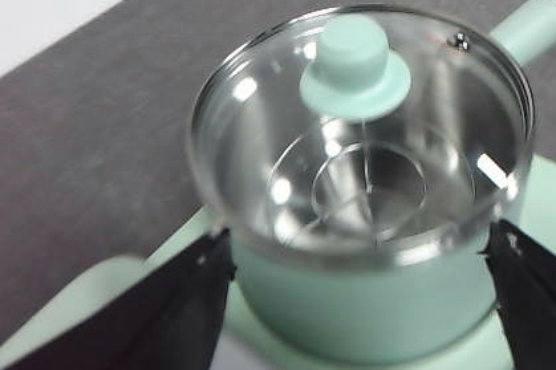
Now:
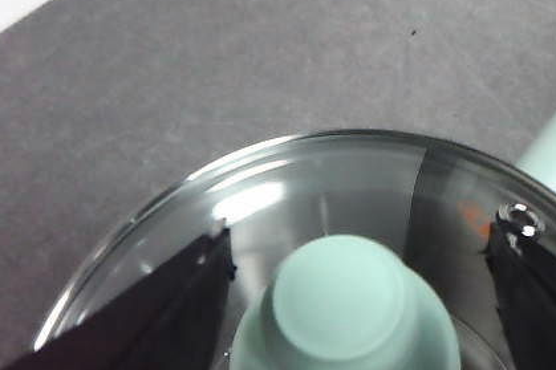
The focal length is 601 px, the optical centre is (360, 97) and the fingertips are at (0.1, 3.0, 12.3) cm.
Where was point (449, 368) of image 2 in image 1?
[403, 82]
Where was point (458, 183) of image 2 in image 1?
[428, 27]
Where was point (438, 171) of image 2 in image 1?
[418, 22]
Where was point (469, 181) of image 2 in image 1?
[434, 26]
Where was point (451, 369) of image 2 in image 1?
[404, 83]
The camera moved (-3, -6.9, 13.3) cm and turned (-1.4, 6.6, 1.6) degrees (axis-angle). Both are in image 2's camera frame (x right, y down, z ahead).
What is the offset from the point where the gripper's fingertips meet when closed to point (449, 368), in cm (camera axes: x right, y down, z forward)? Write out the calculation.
Match in image 1: (403, 82)
Lens distortion: small
Without the rotation = (403, 82) rotated by (1.4, -6.6, -1.6) degrees = (333, 67)
Shift in y = 67 - 368 = -301 px
Pixels from centre = 67 - 97 = -30 px
Depth = (focal length × move down - pixels from centre × move ahead) / shift = (601 × (-6.9) - (-30) × 13.3) / (-301) = (-4146.9 - (-399)) / (-301) = -3747.9 / (-301) = 12.5 cm
Right of the camera = (x - centre x) × depth / focal length = (449 - 360) × 12.5 / 601 = 1.9 cm
Down from the camera = (y - centre y) × depth / focal length = (368 - 97) × 12.5 / 601 = 5.6 cm
From the fingertips = (right, down, depth) - fingertips = (1.9, 5.6, 12.5) - (0.1, 3.0, 12.3) = (1.8, 2.6, 0.2) cm
Is that point where the fingertips would close? no
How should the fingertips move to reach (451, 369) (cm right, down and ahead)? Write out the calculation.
Match in image 1: (404, 83)
Lens distortion: small
Without the rotation = (404, 83) rotated by (1.4, -6.6, -1.6) degrees = (334, 68)
Shift in y = 68 - 369 = -301 px
Pixels from centre = 68 - 97 = -29 px
Depth = (focal length × move down - pixels from centre × move ahead) / shift = (601 × (-6.9) - (-29) × 13.3) / (-301) = (-4146.9 - (-385.7)) / (-301) = -3761.2 / (-301) = 12.5 cm
Right of the camera = (x - centre x) × depth / focal length = (451 - 360) × 12.5 / 601 = 1.9 cm
Down from the camera = (y - centre y) × depth / focal length = (369 - 97) × 12.5 / 601 = 5.7 cm
From the fingertips = (right, down, depth) - fingertips = (1.9, 5.7, 12.5) - (0.1, 3.0, 12.3) = (1.8, 2.7, 0.2) cm
Is that point where the fingertips would close? no
